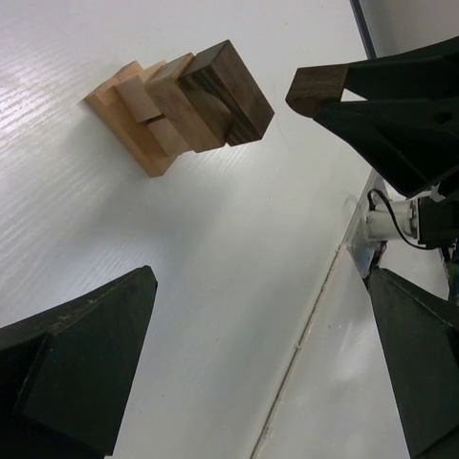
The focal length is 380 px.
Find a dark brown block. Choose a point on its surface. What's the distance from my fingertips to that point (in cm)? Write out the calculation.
Where the fingertips would meet: pixel (260, 276), depth: about 14.9 cm
Dark brown block: pixel (217, 72), depth: about 22.5 cm
Ahead = object depth - fingertip depth = 22.5 - 14.9 = 7.6 cm
Right of the fingertips: about -2.9 cm
Down from the fingertips: about -11.4 cm
Total distance = sqrt(ahead^2 + right^2 + down^2) = sqrt(7.6^2 + (-2.9)^2 + (-11.4)^2) = 14.0 cm
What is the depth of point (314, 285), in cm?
50.3
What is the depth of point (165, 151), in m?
0.295
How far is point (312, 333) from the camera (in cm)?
48.5
